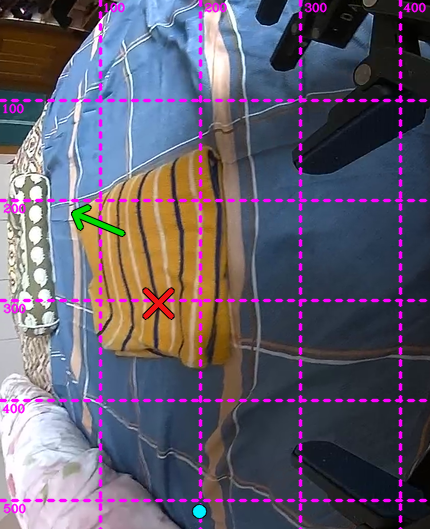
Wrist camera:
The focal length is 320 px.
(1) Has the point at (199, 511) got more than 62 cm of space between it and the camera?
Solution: No.
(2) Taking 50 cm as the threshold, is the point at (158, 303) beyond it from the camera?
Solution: No.
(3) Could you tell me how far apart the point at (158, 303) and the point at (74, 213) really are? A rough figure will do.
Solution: 38 cm.
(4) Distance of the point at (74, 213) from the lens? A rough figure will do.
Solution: 59 cm.
